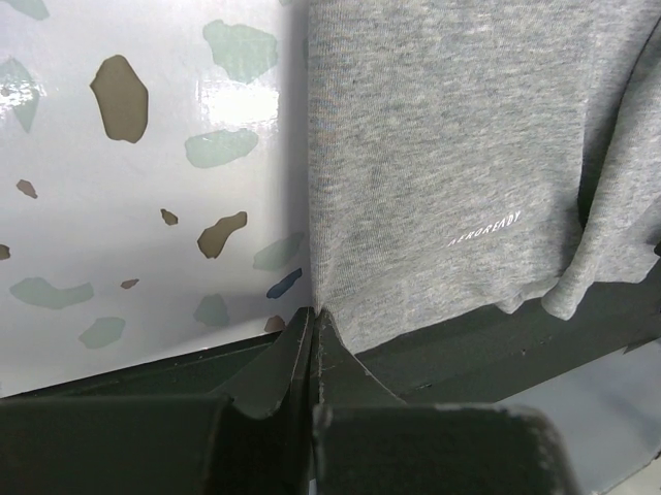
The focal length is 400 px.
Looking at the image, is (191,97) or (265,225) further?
(265,225)

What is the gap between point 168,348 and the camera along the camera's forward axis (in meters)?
0.143

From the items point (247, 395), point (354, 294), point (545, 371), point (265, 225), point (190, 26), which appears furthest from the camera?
point (545, 371)

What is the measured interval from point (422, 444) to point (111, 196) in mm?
108

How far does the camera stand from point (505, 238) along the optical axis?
187mm

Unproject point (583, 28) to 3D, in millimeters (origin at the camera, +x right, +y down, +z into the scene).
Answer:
(93, -85, 151)

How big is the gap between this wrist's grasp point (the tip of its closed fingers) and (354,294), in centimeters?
1.9

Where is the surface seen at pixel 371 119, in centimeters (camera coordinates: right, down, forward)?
(1.1, -4.1, 12.6)

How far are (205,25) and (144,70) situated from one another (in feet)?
0.062

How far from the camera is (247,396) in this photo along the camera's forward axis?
72mm

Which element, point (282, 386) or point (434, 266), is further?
point (434, 266)

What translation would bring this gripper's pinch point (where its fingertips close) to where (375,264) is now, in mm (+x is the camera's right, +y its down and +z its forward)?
(23, -19, 4)

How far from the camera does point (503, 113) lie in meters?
0.150

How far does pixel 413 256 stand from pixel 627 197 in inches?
4.46

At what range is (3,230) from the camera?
0.334ft

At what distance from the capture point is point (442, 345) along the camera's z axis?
0.217m

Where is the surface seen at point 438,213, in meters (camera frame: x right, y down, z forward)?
(0.040, -0.014, 0.158)

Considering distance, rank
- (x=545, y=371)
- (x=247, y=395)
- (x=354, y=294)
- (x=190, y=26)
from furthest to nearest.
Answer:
(x=545, y=371) → (x=354, y=294) → (x=190, y=26) → (x=247, y=395)

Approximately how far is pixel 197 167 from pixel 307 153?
0.112ft

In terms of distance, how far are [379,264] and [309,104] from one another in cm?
6.4

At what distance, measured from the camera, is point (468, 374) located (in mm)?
245

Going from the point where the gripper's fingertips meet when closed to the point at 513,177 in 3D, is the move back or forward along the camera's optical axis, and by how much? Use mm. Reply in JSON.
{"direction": "forward", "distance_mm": 22}

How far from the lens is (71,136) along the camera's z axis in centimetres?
9.8

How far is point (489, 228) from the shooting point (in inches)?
7.01

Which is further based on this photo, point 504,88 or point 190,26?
point 504,88

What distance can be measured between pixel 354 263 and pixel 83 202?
0.285 ft

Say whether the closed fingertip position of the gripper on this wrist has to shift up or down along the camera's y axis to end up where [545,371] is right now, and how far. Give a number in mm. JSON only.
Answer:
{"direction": "down", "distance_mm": 66}
